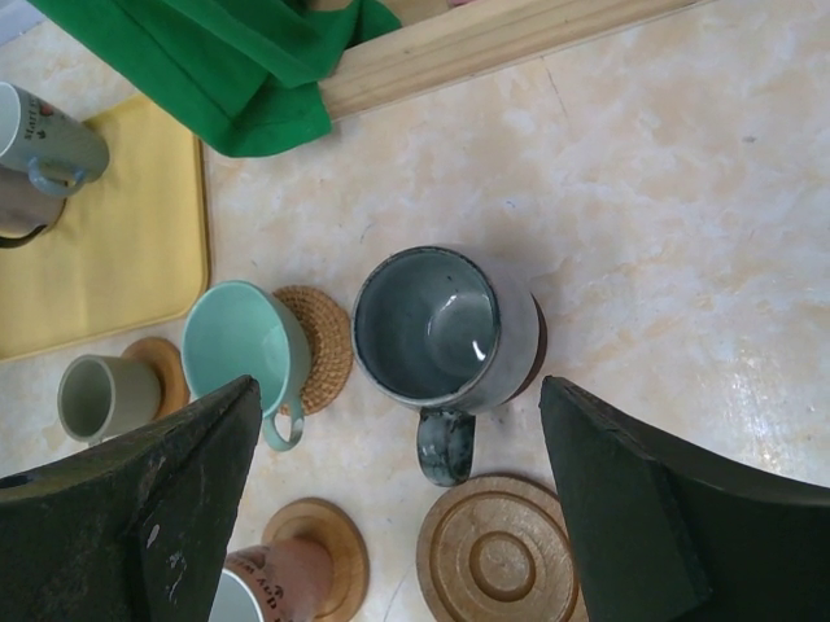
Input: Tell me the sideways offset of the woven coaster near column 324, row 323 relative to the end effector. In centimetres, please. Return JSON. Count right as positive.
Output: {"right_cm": -6.2}
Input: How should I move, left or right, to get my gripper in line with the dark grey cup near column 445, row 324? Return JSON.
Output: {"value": "right"}
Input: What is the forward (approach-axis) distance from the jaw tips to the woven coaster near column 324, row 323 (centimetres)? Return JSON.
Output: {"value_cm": 15.6}
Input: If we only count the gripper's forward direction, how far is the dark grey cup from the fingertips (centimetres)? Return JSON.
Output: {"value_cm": 12.8}
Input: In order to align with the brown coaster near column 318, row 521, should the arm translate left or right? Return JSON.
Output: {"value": "left"}
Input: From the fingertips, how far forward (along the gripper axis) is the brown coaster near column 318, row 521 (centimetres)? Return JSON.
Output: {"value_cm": 3.9}
